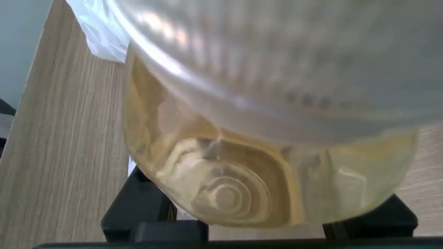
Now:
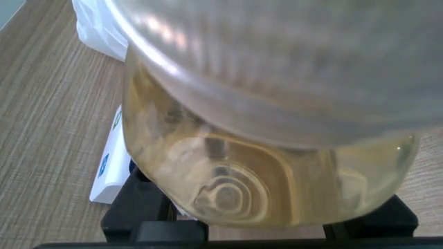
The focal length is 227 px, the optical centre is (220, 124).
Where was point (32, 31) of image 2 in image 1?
[55, 55]
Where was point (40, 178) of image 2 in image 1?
[91, 168]
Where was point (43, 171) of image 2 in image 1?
[92, 163]
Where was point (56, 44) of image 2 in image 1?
[75, 61]
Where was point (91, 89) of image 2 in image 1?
[110, 94]
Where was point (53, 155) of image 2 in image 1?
[96, 151]
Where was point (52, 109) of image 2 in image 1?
[86, 116]
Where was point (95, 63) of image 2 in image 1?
[108, 71]
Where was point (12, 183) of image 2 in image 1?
[75, 174]
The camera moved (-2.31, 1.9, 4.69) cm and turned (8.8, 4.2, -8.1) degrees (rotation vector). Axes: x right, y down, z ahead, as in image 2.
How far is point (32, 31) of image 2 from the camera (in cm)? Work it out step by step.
In image 1: (55, 55)
Lens distortion: small
Corrected for the turn = (55, 55) rotated by (-8.8, -4.2, 8.1) degrees = (45, 65)
Disparity in y = 65 - 31 = 34 px
Pixels from centre = 65 - 124 = -59 px
Depth = (focal length × move down - pixels from centre × move ahead) / disparity = (227 × 1.9 - (-59) × 4.69) / 34 = (431.3 - (-276.71)) / 34 = 708.01 / 34 = 20.8 cm
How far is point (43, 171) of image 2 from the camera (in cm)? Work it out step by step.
In image 1: (92, 163)
Lens distortion: small
Corrected for the turn = (92, 163) rotated by (-8.8, -4.2, 8.1) degrees = (57, 181)
Disparity in x = 57 - 43 = 14 px
Pixels from centre = 57 - 220 = -163 px
Depth = (focal length × move right - pixels from centre × move ahead) / disparity = (227 × (-2.31) - (-163) × 4.69) / 14 = (-524.37 - (-764.47)) / 14 = 240.1 / 14 = 17.1 cm
